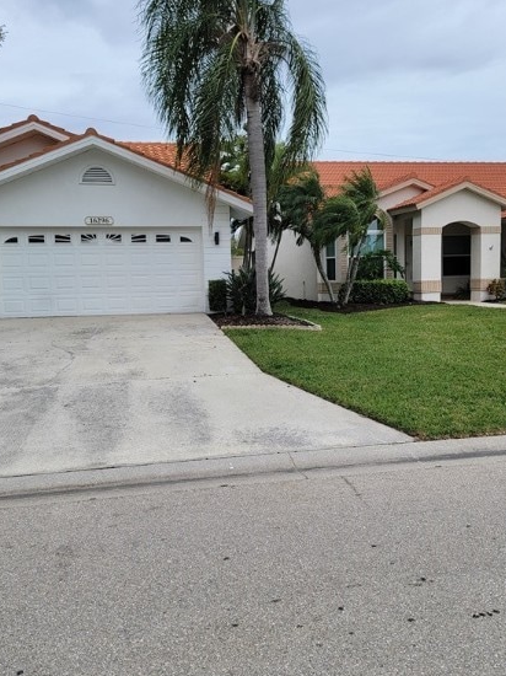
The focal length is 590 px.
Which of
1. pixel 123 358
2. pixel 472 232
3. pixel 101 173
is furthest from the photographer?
pixel 472 232

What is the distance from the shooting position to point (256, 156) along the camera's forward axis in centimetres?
1273

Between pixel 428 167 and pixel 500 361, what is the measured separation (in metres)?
19.0

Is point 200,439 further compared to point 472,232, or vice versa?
point 472,232

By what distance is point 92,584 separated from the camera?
3246mm

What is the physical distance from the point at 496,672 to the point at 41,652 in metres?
2.00

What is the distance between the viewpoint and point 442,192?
1845 cm

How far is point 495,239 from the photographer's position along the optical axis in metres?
19.2

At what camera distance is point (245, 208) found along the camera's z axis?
14.9 metres

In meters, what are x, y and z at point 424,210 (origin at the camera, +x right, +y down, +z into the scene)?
(5.58, -4.14, 18.86)

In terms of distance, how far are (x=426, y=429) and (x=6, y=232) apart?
1241 cm

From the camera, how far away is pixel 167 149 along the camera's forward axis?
64.7ft

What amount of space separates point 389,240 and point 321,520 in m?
18.1

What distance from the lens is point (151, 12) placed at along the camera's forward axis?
39.0ft

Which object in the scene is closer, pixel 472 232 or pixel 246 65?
pixel 246 65

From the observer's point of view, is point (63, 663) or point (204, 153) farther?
point (204, 153)

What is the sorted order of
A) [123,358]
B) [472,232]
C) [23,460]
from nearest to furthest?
1. [23,460]
2. [123,358]
3. [472,232]

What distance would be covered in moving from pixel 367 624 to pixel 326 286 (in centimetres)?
1638

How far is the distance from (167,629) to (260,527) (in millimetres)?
1136

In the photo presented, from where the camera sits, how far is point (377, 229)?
2021 centimetres

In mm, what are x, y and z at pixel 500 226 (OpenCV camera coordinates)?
(8407, -3781, 19609)

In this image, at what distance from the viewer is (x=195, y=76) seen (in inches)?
480

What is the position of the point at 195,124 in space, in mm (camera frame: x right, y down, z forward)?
(-1177, -4419, 12115)
